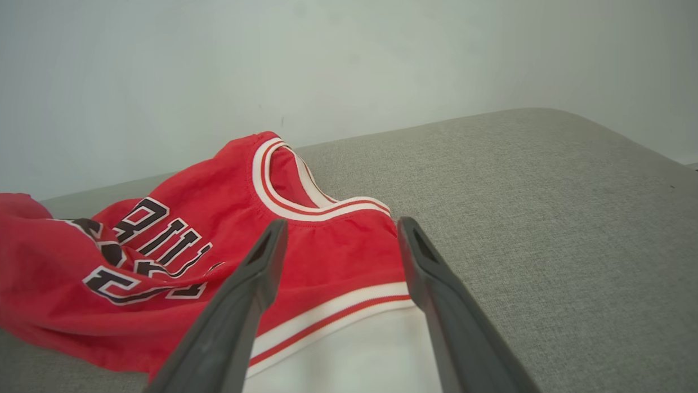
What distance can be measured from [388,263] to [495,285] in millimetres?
63

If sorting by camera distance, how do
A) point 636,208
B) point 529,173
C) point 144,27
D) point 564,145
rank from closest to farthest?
point 636,208 → point 529,173 → point 564,145 → point 144,27

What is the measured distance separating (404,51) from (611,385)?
1.611ft

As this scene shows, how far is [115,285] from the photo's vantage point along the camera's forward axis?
0.151m

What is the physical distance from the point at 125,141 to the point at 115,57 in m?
0.151

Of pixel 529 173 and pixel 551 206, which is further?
pixel 529 173

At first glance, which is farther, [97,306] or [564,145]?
[564,145]

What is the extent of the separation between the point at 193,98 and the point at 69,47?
210 mm

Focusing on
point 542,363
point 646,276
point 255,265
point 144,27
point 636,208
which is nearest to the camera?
point 255,265

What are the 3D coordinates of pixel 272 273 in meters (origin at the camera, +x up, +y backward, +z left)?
(-0.025, -0.089, 0.025)

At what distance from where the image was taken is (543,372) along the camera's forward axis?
4.55 inches

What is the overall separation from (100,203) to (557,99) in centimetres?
73.2

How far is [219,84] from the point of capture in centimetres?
50.2

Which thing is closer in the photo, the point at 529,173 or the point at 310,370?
the point at 310,370

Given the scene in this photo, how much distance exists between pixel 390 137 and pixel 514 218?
0.684 feet

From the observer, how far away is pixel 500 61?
0.481 metres

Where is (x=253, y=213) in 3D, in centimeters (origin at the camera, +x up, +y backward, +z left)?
(-1.4, -22.4, 7.6)

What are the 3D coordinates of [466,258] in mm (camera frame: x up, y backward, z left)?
(-40, -174, -76)

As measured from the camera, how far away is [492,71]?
0.489m

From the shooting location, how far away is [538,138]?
30.3 centimetres

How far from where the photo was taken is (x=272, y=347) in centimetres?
13.9

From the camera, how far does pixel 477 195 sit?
227mm

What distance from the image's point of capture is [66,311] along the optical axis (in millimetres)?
146
